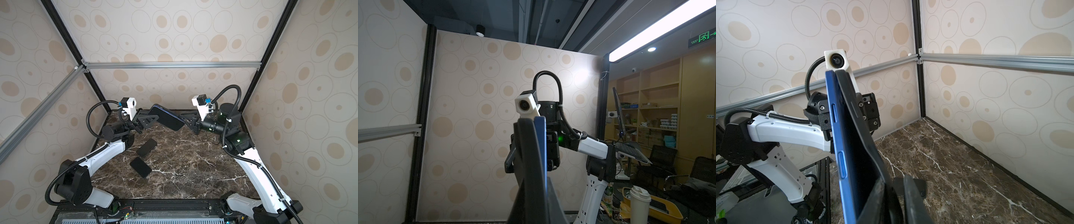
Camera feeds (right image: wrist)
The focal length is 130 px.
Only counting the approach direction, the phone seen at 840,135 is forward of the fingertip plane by 17 mm.
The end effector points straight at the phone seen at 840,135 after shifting 41 mm to the left and 28 mm up.
